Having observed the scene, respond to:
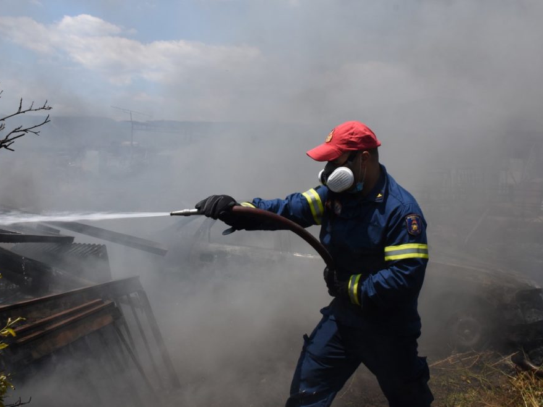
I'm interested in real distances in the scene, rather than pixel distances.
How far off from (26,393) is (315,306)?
3.70 meters

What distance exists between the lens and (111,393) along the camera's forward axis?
10.8 ft

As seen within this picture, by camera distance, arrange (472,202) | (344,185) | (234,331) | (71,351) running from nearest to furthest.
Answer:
(344,185)
(71,351)
(234,331)
(472,202)

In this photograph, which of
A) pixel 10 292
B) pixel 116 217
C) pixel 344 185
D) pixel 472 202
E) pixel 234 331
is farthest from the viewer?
pixel 472 202

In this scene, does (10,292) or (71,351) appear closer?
(71,351)

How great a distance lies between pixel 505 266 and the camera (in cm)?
574

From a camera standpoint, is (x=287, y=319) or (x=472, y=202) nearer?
(x=287, y=319)

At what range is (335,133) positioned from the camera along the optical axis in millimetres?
2389

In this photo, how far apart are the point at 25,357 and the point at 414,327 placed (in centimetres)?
234

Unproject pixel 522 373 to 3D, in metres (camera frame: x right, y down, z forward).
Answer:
(2.31, 1.56, 3.93)

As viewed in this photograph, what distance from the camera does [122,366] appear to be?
3447 mm

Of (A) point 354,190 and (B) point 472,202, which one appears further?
(B) point 472,202

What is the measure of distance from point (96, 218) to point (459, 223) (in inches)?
441

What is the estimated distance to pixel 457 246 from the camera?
10.8m

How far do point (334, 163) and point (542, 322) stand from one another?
3.56 m

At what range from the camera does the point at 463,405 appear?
12.2 ft

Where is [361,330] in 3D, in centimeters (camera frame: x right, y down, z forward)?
(50, 71, 239)

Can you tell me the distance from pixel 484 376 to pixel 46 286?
13.6 ft

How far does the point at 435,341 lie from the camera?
4.87 m

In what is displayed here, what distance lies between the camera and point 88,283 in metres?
3.87

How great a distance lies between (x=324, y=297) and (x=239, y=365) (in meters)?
1.62

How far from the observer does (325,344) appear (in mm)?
2488

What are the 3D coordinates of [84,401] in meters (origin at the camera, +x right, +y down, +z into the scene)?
(-1.35, 1.43, 3.07)
